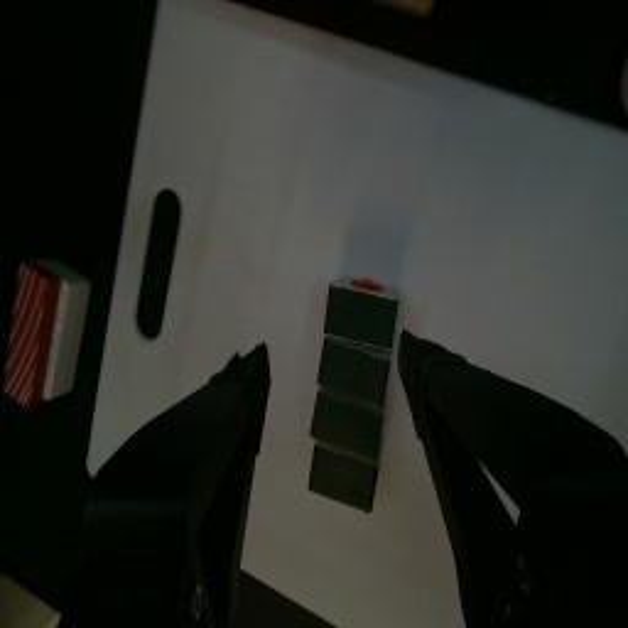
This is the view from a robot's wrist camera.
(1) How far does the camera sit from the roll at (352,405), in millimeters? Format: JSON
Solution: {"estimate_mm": 261}
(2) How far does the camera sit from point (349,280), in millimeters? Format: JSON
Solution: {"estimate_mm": 273}
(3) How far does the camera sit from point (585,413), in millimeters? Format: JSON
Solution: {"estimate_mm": 240}
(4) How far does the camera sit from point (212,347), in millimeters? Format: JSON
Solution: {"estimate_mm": 304}
